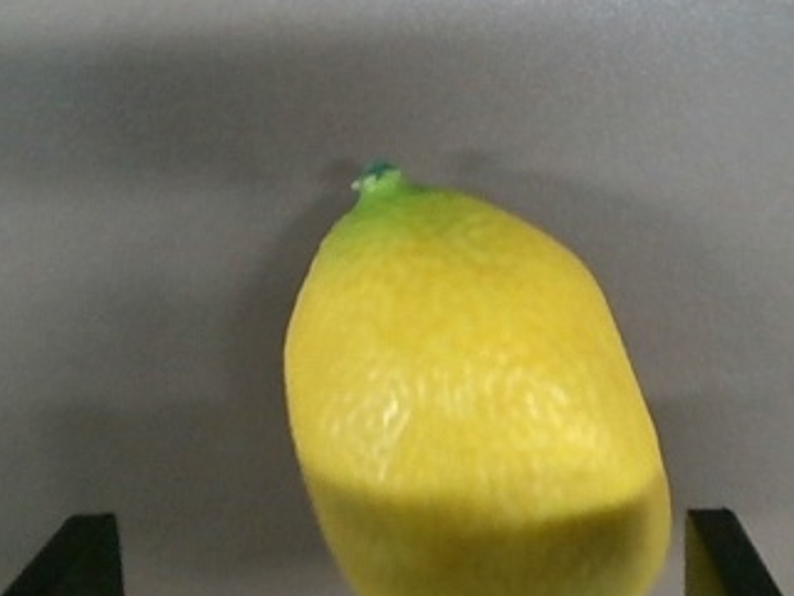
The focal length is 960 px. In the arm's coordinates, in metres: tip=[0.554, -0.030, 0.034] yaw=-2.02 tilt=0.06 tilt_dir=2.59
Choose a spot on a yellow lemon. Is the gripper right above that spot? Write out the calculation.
Yellow lemon: at (463, 434)
Going straight down, the gripper lands at: (405, 525)
Gap right in the image ≈ 0.011 m
Gap up in the image ≈ 0.024 m
Image right, in the arm's axes = (cos(yaw), sin(yaw)) = (cos(-2.02), sin(-2.02)) = (-0.434, -0.901)
Image up, in the arm's axes = (-sin(yaw), cos(yaw)) = (0.901, -0.434)
Move = gap right * image right + gap up * image up = 0.011 * (-0.434, -0.901) + 0.024 * (0.901, -0.434) = (0.017, -0.020) m
Target = tip + move = (0.554, -0.030) + (0.017, -0.020) = (0.571, -0.050) m
Distance to move = sqrt(0.017^2 + (-0.020)^2) = 0.026 m
Lined up (within 0.02 m)? 0.026 >= 0.02, so no
